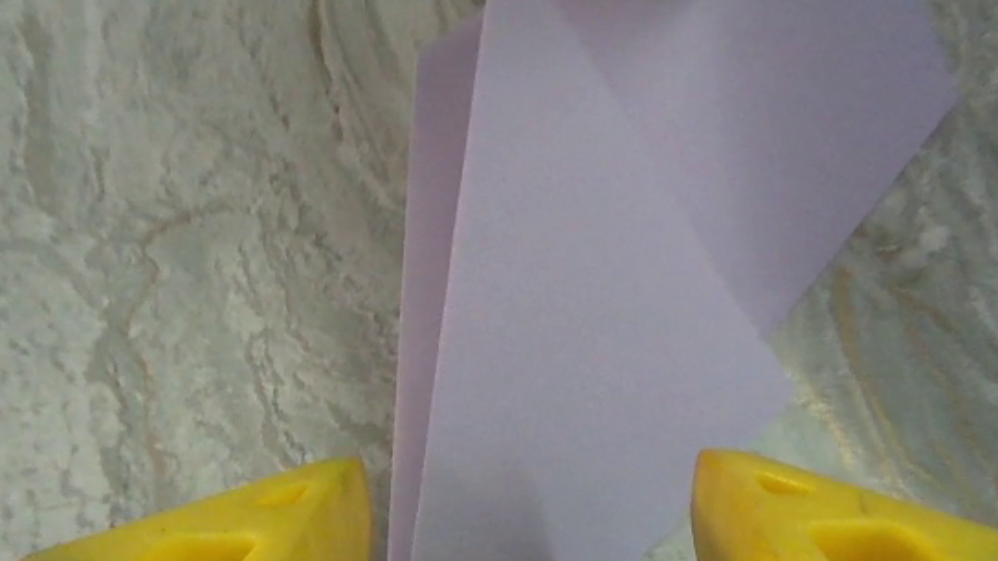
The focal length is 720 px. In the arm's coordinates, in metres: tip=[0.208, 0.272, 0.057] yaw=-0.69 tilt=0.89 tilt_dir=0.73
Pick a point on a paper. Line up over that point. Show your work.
Paper: at (602, 369)
Going straight down, the gripper lands at: (509, 500)
Error right in the image ≈ 0.016 m
Error up in the image ≈ 0.021 m
Image right, in the arm's axes = (cos(yaw), sin(yaw)) = (cos(-0.69), sin(-0.69)) = (0.771, -0.637)
Image up, in the arm's axes = (-sin(yaw), cos(yaw)) = (0.637, 0.771)
Move = error right × image right + error up × image up = 0.016 × (0.771, -0.637) + 0.021 × (0.637, 0.771) = (0.026, 0.006) m
New position = tip + move = (0.208, 0.272) + (0.026, 0.006) = (0.234, 0.278) m
Length of the move = √(0.026² + 0.006²) = 0.027 m
Lined up before the move (within 0.02 m)? 0.027 ≥ 0.02, so no
